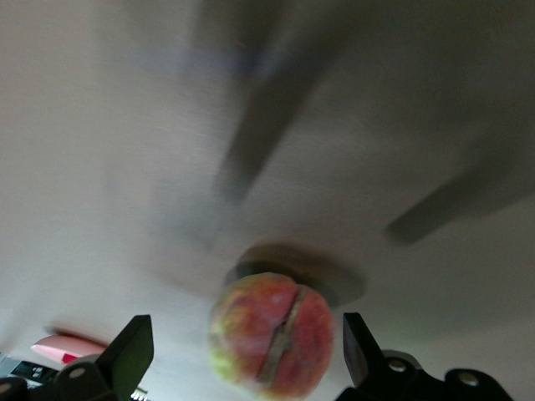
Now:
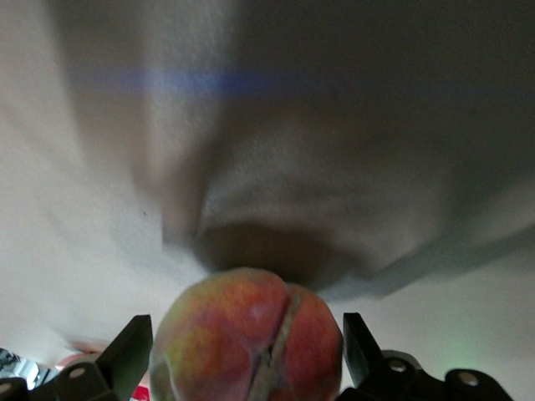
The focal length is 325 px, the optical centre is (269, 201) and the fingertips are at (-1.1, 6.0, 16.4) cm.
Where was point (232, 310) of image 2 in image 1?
[259, 297]
